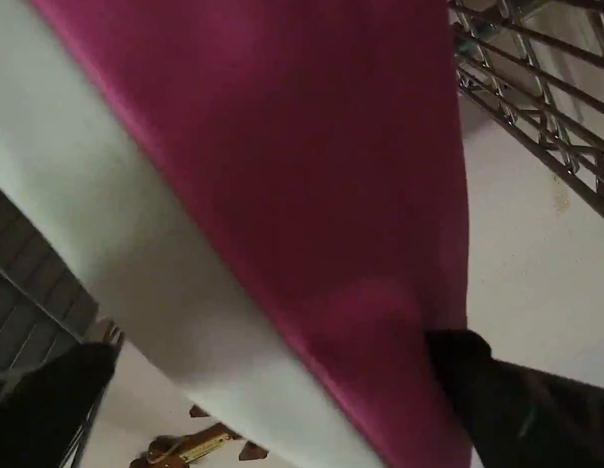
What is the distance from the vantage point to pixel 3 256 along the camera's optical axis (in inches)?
14.02

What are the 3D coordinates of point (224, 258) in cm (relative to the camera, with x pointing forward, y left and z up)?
(7.7, 1.2, -0.4)

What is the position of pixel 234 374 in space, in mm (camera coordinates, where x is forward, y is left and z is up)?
(89, 12, -26)

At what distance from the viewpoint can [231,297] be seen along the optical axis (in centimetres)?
8.0

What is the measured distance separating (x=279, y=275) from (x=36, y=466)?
0.180 feet

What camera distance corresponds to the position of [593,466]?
0.066m

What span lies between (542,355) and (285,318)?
75.5 centimetres

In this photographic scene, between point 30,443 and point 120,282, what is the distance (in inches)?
1.28

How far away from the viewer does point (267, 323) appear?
8.2cm

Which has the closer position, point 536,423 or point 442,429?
point 536,423

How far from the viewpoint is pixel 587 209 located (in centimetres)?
59.5

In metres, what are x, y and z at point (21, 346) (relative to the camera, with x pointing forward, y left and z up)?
(0.332, 0.203, -0.082)

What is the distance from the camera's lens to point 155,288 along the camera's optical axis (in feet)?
0.267

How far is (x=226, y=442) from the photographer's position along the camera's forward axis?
2.532 feet

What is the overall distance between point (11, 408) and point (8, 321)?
308 mm

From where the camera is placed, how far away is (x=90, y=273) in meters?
0.081

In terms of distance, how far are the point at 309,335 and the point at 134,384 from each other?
0.716 m

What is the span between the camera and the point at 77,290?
0.413 meters

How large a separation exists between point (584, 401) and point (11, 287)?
0.380m
